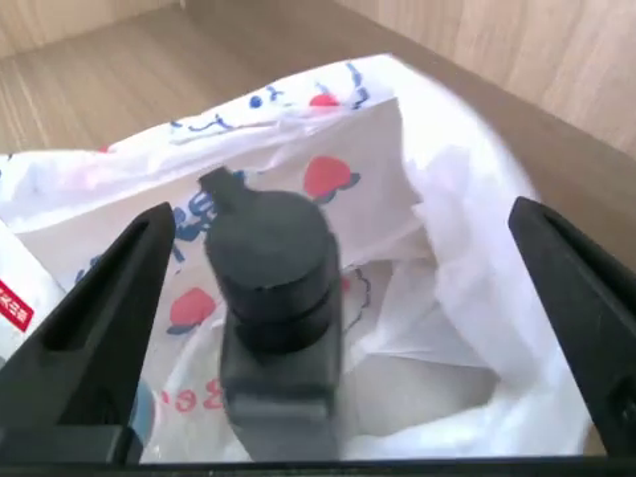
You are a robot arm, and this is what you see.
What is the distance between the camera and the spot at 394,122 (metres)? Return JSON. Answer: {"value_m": 0.198}
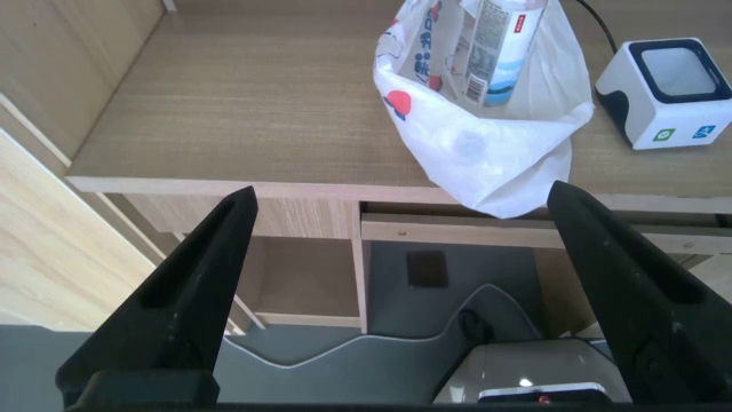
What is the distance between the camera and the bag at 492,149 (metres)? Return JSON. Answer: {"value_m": 0.324}
